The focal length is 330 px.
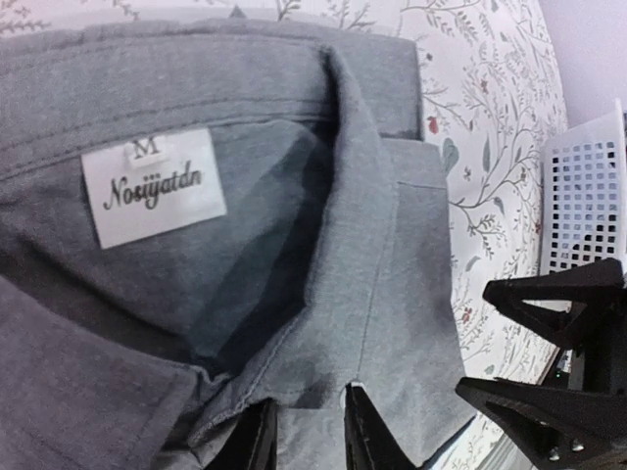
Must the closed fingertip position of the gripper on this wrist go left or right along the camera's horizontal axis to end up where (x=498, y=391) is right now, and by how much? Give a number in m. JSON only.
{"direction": "right", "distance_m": 0.078}

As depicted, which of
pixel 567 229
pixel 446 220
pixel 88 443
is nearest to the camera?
pixel 88 443

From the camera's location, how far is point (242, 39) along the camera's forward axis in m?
0.089

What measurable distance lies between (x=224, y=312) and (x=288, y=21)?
12.2cm

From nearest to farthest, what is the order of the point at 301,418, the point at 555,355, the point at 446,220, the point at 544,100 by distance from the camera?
the point at 301,418, the point at 446,220, the point at 544,100, the point at 555,355

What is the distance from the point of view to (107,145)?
0.223 feet

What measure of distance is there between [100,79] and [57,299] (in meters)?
0.055

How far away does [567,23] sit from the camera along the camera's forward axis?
397 mm

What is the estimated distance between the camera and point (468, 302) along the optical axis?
0.222 meters

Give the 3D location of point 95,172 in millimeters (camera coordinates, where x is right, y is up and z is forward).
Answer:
(-50, 14, 67)

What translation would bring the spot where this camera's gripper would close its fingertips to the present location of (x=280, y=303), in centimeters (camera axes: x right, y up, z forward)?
(-0.9, 3.0, 0.5)

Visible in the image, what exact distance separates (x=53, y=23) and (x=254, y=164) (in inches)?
3.54

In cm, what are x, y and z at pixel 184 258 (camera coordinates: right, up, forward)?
(-3.2, -0.7, 8.1)

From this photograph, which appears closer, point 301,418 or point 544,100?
point 301,418

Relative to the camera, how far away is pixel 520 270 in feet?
0.938

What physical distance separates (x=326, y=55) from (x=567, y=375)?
2.015ft

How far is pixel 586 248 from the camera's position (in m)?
0.258

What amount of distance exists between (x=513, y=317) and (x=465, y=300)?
56mm

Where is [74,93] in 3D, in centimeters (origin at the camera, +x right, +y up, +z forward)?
(-5.7, 3.3, 6.2)

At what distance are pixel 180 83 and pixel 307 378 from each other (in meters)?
0.092

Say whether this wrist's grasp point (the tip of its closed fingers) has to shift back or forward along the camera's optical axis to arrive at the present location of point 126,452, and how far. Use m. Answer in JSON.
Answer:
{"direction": "back", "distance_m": 0.029}

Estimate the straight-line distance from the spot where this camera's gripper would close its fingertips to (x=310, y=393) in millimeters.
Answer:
4

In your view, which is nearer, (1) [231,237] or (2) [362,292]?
(1) [231,237]

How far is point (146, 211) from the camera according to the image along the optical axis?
0.242ft

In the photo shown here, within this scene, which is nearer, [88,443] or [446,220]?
[88,443]

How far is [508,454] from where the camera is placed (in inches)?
14.26

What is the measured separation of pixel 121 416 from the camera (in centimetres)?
6.5
